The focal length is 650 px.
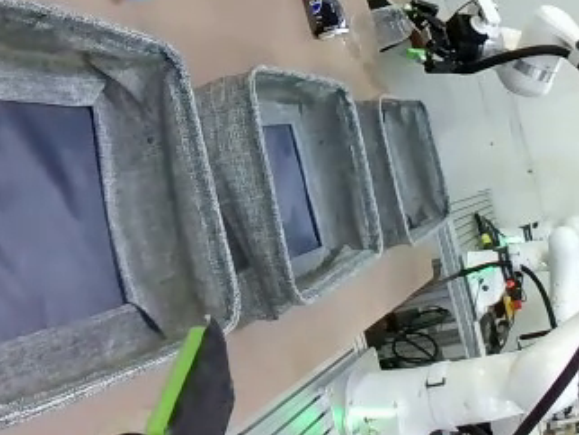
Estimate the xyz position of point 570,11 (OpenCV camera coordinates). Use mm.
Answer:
(1580, -1160, 3319)

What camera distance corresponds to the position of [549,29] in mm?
1072

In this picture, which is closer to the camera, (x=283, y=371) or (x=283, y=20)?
(x=283, y=371)

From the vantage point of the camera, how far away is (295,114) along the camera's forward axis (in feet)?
2.634

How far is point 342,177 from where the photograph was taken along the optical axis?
82.0cm

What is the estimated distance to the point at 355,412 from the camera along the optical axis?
1056mm

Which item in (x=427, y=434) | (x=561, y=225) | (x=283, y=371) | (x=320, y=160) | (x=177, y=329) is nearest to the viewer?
(x=177, y=329)

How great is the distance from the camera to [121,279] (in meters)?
0.487

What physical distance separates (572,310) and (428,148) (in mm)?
1035

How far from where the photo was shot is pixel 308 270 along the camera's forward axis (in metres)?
0.752

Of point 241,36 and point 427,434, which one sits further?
point 427,434

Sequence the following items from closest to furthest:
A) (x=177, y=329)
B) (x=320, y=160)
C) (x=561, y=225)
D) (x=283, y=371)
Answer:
(x=177, y=329) < (x=283, y=371) < (x=320, y=160) < (x=561, y=225)

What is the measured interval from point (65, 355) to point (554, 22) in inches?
39.48

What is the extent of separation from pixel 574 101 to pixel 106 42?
3455 mm

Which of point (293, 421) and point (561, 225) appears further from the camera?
point (561, 225)

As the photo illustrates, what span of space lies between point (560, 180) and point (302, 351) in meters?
3.150

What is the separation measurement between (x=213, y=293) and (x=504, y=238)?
77.82 inches

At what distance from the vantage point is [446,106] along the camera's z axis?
12.165 feet

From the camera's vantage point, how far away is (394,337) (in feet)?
7.622

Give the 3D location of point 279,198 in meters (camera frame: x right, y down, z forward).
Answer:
(-0.012, -0.021, 0.745)

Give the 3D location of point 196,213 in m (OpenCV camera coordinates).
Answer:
(-0.070, -0.003, 0.493)

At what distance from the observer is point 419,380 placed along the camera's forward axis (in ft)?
3.415

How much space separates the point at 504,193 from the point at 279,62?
10.017 feet
